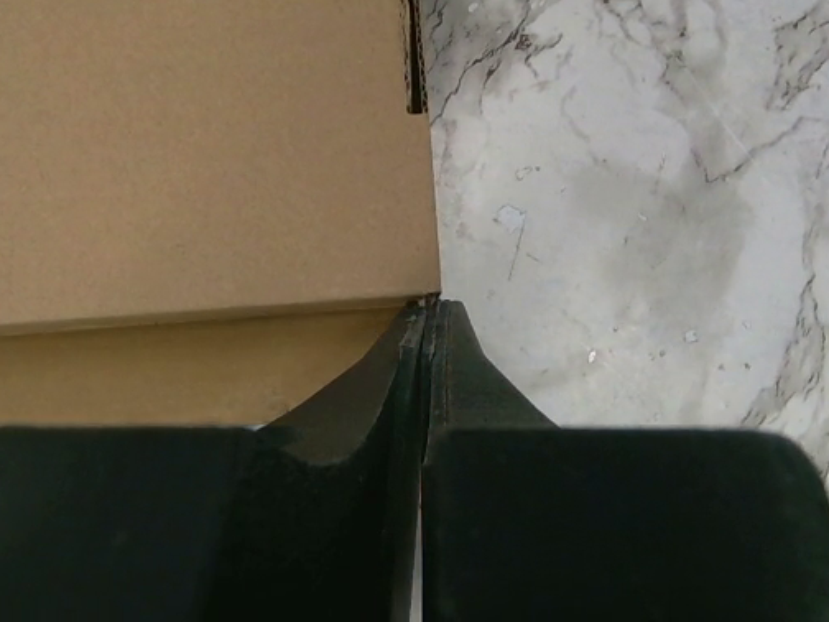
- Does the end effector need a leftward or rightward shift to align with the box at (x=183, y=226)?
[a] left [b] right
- a
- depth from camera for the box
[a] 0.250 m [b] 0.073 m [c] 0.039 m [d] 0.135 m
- d
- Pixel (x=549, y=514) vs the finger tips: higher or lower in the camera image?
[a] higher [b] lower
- b
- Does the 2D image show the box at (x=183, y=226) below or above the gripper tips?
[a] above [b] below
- a
